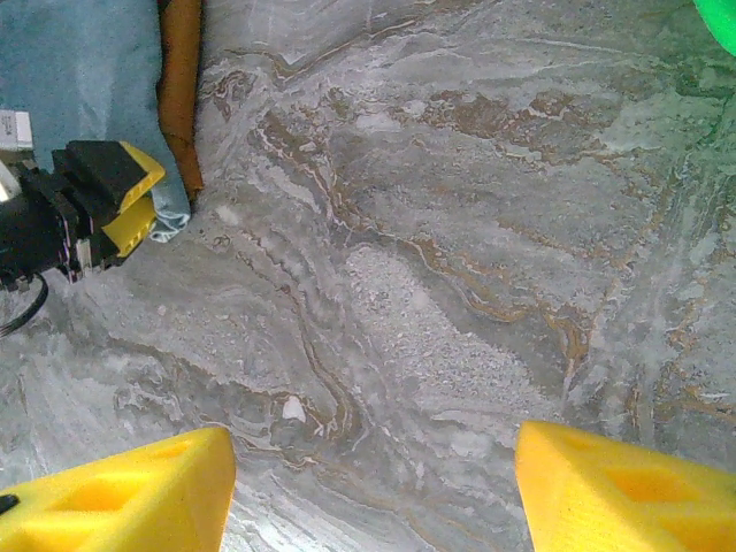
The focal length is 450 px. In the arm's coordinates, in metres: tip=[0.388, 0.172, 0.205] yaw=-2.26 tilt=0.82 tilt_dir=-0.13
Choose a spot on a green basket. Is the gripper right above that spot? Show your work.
Green basket: pixel (717, 20)
Where the gripper would land: (540, 402)
Gap right in the image ~ 0.088 m
Gap up in the image ~ 0.131 m
Image right, in the arm's axes = (cos(yaw), sin(yaw)) = (cos(-2.26), sin(-2.26)) = (-0.636, -0.772)
Image up, in the arm's axes = (-sin(yaw), cos(yaw)) = (0.772, -0.636)
Move = gap right * image right + gap up * image up = 0.088 * (-0.636, -0.772) + 0.131 * (0.772, -0.636) = (0.045, -0.151) m
New position = tip + move = (0.388, 0.172) + (0.045, -0.151) = (0.433, 0.021) m
Distance to move = sqrt(0.045**2 + (-0.151)**2) = 0.158 m
Lined up (within 0.02 m)? 0.158 >= 0.02, so no
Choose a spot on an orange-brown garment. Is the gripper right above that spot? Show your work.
Orange-brown garment: pixel (182, 86)
Where the gripper would land: (540, 402)
Gap right in the image ~ -0.290 m
Gap up in the image ~ 0.289 m
Image right, in the arm's axes = (cos(yaw), sin(yaw)) = (cos(-2.26), sin(-2.26)) = (-0.636, -0.772)
Image up, in the arm's axes = (-sin(yaw), cos(yaw)) = (0.772, -0.636)
Move = gap right * image right + gap up * image up = -0.290 * (-0.636, -0.772) + 0.289 * (0.772, -0.636) = (0.408, 0.040) m
New position = tip + move = (0.388, 0.172) + (0.408, 0.040) = (0.796, 0.212) m
Distance to move = sqrt(0.408**2 + 0.040**2) = 0.410 m
Lined up (within 0.02 m)? 0.410 >= 0.02, so no
